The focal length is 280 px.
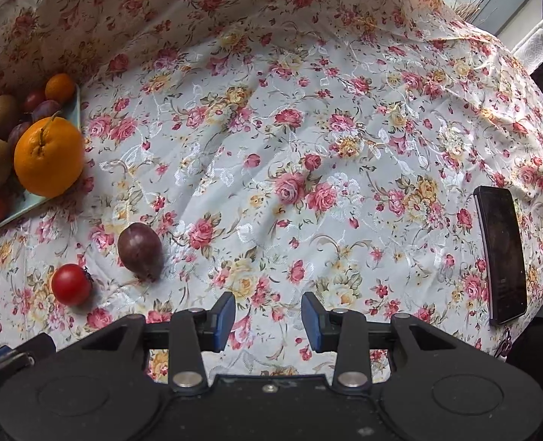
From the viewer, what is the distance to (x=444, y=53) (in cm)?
33.1

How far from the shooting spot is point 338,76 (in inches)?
11.15

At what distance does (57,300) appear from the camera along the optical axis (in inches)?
7.18

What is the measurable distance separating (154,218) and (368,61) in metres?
0.31

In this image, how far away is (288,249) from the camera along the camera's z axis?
221 millimetres

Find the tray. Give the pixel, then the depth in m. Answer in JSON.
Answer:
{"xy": [30, 205], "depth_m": 0.195}

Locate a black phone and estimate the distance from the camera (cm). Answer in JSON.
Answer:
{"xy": [502, 254], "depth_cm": 23.8}

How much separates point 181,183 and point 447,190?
262 mm

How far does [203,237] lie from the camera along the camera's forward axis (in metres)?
0.21

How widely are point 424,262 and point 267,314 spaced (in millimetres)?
150

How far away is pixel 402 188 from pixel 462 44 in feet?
1.08

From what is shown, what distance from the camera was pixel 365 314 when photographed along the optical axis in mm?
214

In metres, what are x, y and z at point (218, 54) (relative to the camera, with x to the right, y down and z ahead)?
(-0.055, -0.174, 0.256)

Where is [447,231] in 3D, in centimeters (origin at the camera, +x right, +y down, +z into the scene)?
(17.8, 0.9, 24.4)

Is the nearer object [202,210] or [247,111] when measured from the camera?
[202,210]

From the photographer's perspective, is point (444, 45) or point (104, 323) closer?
point (104, 323)

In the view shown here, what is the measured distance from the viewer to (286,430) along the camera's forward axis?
0.136 feet

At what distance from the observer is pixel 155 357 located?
0.601 ft

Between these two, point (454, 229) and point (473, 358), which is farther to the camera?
point (454, 229)
